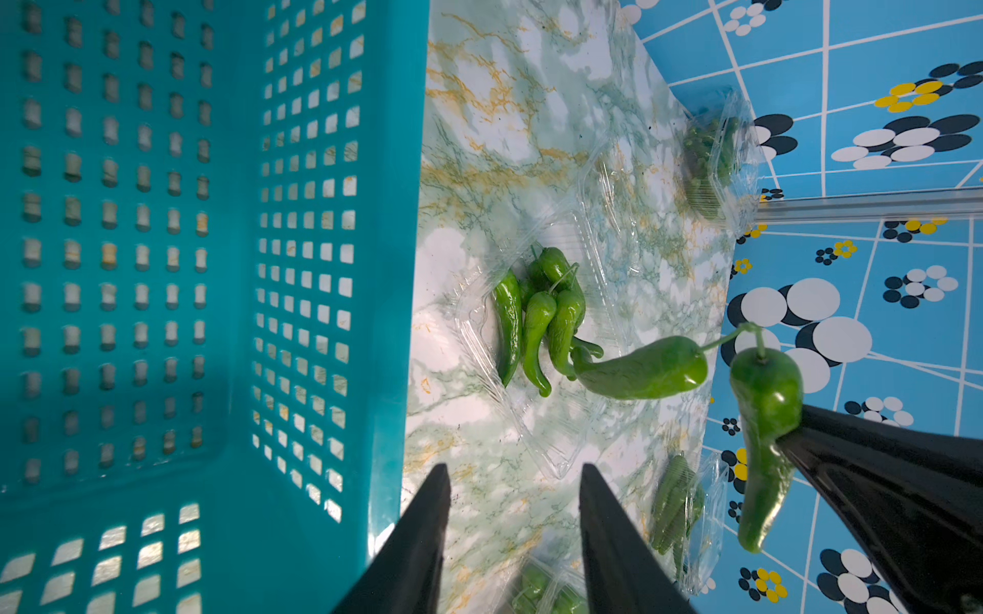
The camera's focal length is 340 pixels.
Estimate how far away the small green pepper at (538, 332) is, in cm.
29.3
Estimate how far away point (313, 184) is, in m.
0.133
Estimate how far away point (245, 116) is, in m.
0.163
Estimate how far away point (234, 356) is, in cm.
16.8
